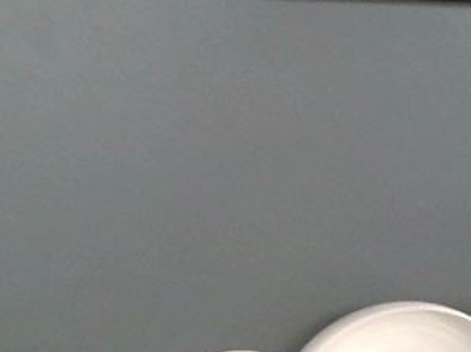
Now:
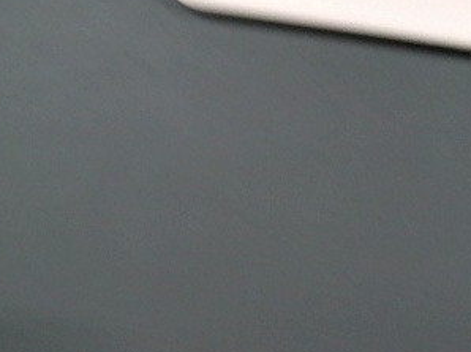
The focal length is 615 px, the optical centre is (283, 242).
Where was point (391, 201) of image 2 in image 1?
[442, 127]
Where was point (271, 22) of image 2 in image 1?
out of view
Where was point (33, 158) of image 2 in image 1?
[144, 134]
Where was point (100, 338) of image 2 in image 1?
[224, 274]
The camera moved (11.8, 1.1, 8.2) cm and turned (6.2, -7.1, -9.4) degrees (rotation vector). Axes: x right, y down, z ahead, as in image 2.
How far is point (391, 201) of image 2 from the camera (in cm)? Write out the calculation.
Match in image 1: (442, 127)
Lens distortion: small
Corrected for the turn = (442, 127) rotated by (-6.2, 7.1, 9.4) degrees = (536, 226)
Parallax in x = 536 - 391 = 145 px
Pixels from centre = 536 - 283 = 253 px
Depth = (focal length * move right - pixels from centre * move ahead) / parallax = (615 * 11.8 - 253 * 8.2) / 145 = (7257 - 2074.6) / 145 = 5182.4 / 145 = 35.7 cm
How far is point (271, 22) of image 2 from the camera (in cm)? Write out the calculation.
Match in image 1: out of view, so can't triangulate
Depth ~ 35.6 cm
